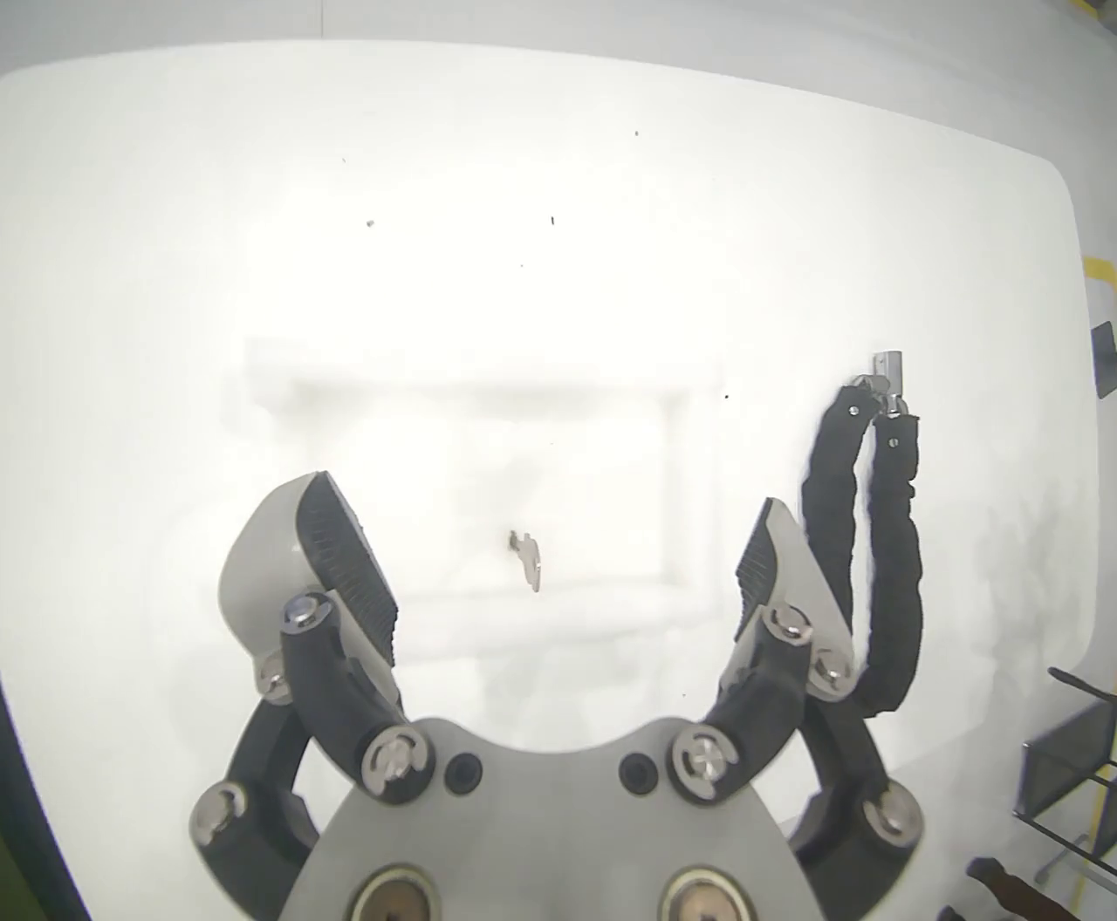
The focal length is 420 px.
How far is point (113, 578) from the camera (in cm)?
20.4
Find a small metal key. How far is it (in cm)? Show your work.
Pixel: (530, 562)
Opposite edges: (514, 530), (541, 578)
Size in the image = sqrt((541 - 514)^2 + (578 - 530)^2) = 55 px
Real size ≈ 3.3 cm
Depth = focal length * real size / size in the image = 420 * 3.3 / 55 = 25.2 cm
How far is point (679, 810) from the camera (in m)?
0.051
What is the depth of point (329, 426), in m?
0.220
